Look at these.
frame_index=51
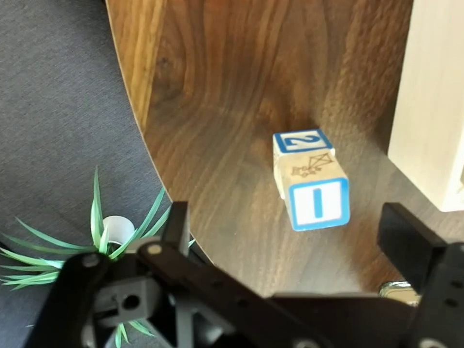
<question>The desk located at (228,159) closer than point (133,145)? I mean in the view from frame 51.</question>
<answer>Yes.</answer>
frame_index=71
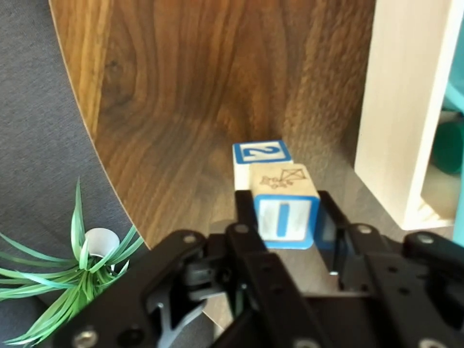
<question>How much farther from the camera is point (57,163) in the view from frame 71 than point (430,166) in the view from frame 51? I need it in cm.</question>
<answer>68.8</answer>
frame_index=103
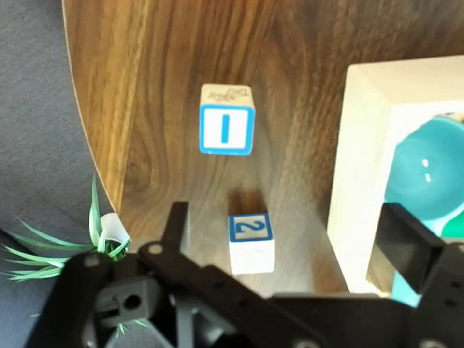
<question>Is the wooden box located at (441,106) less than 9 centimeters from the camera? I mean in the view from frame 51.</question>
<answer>No.</answer>
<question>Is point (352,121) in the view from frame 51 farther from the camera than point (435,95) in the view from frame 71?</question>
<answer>Yes.</answer>
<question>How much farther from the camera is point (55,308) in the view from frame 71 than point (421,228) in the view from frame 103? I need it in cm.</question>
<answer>74.2</answer>
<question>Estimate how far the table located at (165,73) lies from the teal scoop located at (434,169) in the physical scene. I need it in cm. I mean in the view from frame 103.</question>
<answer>16.9</answer>
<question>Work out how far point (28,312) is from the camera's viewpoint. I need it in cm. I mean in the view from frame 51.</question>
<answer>101.4</answer>
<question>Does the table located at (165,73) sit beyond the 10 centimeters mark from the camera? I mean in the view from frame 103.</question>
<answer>Yes.</answer>
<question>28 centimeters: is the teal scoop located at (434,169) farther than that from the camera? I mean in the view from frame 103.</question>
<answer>No.</answer>
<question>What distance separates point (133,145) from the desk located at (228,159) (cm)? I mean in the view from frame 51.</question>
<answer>72.9</answer>
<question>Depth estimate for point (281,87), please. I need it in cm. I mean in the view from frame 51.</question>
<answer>21.1</answer>
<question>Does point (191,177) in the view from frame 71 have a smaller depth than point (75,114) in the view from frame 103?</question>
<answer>Yes.</answer>
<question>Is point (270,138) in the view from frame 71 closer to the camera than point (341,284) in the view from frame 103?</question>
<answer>Yes.</answer>
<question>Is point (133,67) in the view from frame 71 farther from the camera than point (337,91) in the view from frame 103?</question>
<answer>No.</answer>
